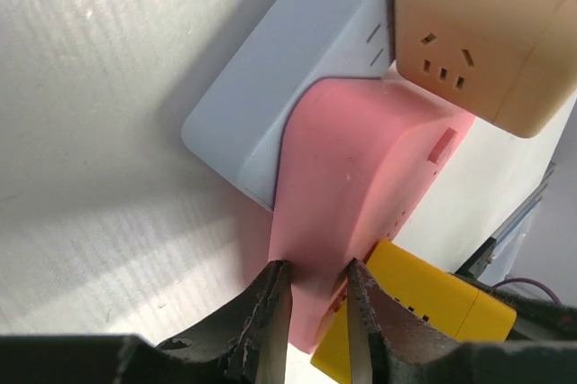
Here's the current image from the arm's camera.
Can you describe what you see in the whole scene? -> Four block-shaped objects in pale blue-grey, pink, beige and yellow are clustered together on a white surface, and some have slots like those of power sockets. Black gripper fingers reach in from the bottom edge, by the pink and yellow blocks. Some blurry dark items and a thin cable are visible at the right.
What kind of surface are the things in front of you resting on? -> A plain white, slightly shiny surface.
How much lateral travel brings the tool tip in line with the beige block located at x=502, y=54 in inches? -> right by 2
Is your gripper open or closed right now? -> Partly open.
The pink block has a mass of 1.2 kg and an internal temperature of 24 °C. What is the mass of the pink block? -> The pink block has a mass of 1.2 kg.
